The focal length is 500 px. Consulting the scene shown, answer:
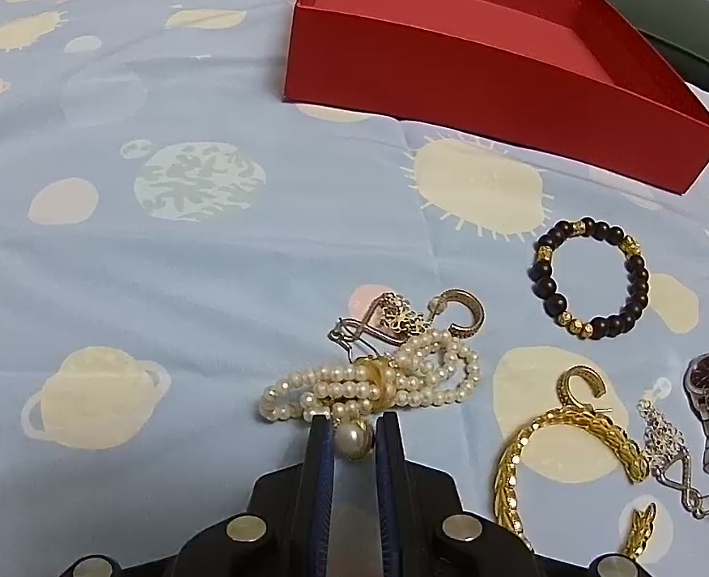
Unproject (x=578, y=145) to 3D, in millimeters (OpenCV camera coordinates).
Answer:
(116, -75, 235)

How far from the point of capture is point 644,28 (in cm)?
79.5

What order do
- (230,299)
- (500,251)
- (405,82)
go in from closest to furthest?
(230,299) < (500,251) < (405,82)

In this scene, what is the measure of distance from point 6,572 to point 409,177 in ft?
0.658

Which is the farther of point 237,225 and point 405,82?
point 405,82

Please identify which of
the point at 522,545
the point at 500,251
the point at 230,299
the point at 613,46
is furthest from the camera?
the point at 613,46

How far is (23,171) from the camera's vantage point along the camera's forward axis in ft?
0.573

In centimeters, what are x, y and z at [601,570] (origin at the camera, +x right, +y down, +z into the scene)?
(3.7, 4.2, 6.0)

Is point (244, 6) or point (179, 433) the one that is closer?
point (179, 433)

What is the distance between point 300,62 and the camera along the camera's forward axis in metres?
0.209

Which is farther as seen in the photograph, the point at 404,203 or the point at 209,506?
the point at 404,203

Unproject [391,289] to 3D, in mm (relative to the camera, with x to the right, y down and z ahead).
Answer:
(12, 0, 169)

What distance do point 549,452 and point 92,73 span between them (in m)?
0.273

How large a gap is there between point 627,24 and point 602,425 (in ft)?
1.075

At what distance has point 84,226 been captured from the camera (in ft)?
0.536

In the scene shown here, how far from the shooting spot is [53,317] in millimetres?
139

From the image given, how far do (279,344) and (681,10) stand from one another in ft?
3.831

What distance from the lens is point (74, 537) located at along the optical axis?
4.02 inches

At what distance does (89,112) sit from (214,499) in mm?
185

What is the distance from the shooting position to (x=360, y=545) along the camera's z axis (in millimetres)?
116

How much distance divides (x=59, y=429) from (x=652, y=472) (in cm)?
18.8

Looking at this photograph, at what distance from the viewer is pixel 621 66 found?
0.322m

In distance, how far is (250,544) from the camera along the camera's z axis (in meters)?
0.069
